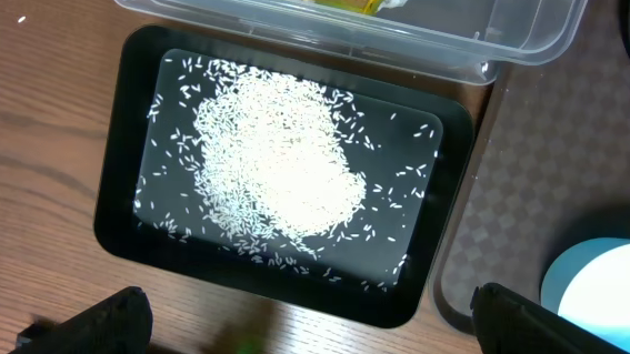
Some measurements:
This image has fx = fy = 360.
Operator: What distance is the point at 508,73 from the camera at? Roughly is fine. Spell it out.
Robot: Thirty centimetres.
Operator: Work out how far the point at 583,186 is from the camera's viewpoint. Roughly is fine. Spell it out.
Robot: Thirty-one centimetres.
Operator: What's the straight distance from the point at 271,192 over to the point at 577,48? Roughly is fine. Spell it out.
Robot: Twenty-eight centimetres.
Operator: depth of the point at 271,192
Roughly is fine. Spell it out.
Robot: Thirty-two centimetres.
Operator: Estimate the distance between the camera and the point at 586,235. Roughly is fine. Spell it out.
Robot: Thirty-one centimetres.
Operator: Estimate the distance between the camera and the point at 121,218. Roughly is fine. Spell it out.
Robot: Thirty-two centimetres.
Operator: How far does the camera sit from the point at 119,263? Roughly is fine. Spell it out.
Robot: Thirty-three centimetres.
